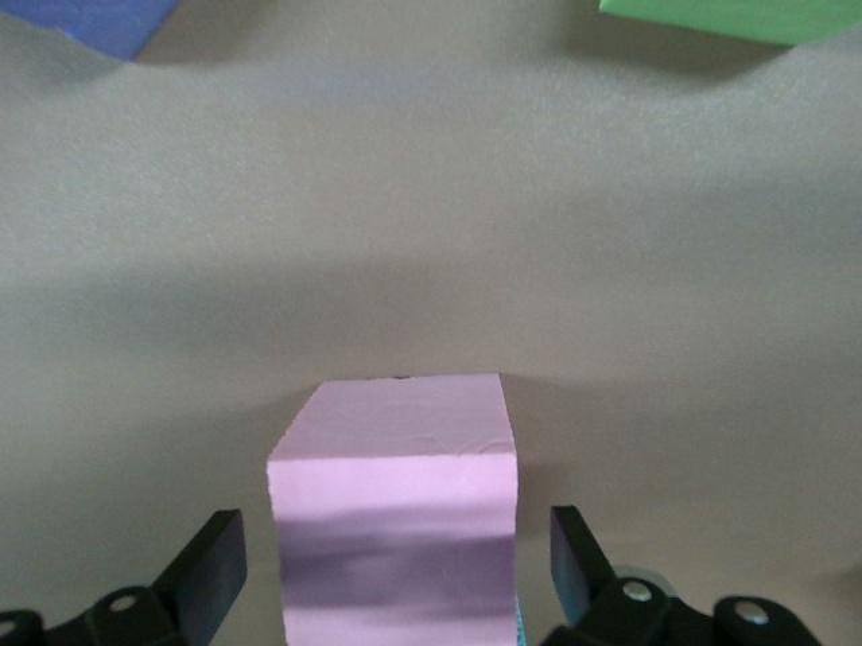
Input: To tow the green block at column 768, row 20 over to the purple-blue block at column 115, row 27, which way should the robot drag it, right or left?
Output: left
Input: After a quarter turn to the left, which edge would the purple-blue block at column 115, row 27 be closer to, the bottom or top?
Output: bottom
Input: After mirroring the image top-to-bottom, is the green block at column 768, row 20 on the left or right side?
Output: right
